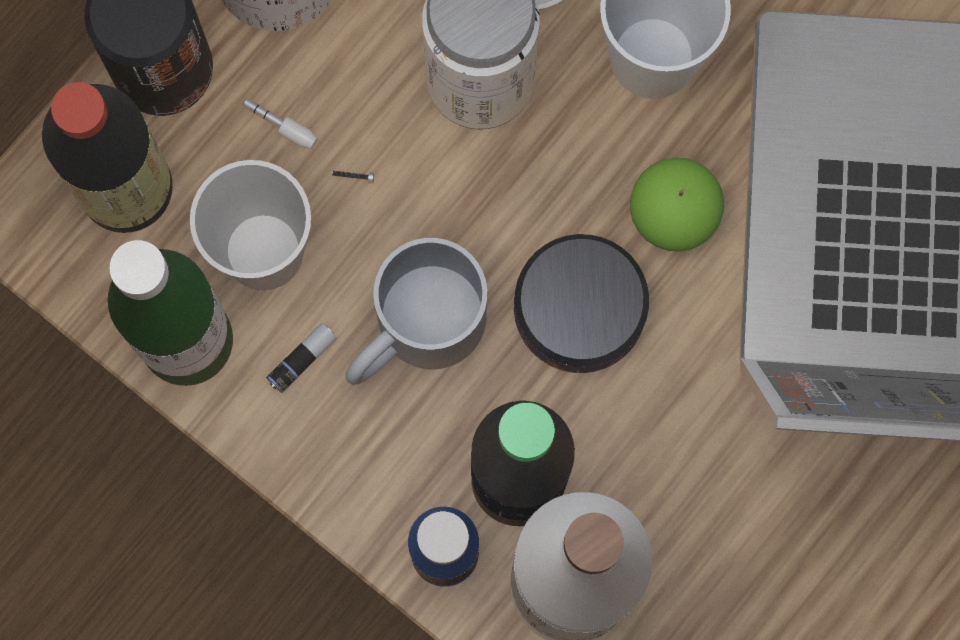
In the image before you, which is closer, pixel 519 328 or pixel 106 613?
pixel 519 328

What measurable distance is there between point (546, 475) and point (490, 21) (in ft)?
0.90

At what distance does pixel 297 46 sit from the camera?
158.1 cm

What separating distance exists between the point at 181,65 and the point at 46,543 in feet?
2.82

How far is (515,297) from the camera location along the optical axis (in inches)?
59.82

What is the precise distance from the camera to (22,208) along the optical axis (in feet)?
5.12

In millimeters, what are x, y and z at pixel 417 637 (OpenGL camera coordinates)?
(-58, -292, -2221)

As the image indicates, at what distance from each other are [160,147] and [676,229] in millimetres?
340

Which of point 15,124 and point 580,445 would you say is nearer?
point 580,445

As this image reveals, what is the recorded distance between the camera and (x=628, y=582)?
1.31m

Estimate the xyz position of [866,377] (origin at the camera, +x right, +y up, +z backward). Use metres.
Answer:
(0.237, -0.035, -1.482)

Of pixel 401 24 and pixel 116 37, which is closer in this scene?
pixel 116 37

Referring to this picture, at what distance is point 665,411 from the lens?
153.9cm

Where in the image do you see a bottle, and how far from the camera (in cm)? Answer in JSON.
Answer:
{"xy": [579, 567], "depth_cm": 122.0}

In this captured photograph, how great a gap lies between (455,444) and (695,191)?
221 millimetres

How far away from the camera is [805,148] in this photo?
1.56 m

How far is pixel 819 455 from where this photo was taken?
5.033 ft

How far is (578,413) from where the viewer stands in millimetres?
1538
